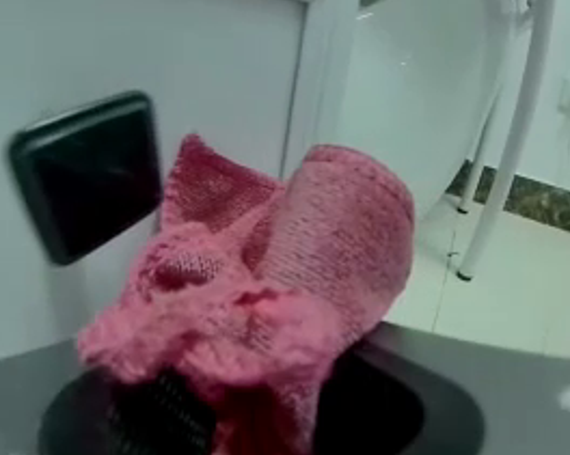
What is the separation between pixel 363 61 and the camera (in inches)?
19.14

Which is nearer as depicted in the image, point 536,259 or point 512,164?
point 512,164

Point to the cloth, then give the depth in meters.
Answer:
(264, 294), 0.074 meters

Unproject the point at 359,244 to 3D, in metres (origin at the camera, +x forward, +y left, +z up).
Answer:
(0.084, -0.019, -0.005)

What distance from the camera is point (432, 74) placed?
48.5 centimetres

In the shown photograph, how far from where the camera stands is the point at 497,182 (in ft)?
1.728

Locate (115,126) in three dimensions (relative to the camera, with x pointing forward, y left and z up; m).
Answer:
(0.054, 0.032, 0.018)

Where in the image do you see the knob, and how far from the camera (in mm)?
[85, 177], 53 mm

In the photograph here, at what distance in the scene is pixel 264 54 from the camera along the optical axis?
0.108 metres

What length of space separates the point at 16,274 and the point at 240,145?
84 millimetres

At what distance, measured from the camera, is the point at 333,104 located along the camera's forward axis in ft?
0.539

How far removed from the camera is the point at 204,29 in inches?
3.07

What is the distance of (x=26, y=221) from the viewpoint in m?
0.059

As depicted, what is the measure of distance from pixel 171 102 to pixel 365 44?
500mm

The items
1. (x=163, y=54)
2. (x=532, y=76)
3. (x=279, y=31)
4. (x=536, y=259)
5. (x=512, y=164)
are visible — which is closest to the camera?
(x=163, y=54)

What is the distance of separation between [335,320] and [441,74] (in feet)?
1.793

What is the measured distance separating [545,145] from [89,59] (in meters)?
1.122

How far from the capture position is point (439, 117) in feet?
1.719

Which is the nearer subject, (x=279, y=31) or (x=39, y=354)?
(x=39, y=354)
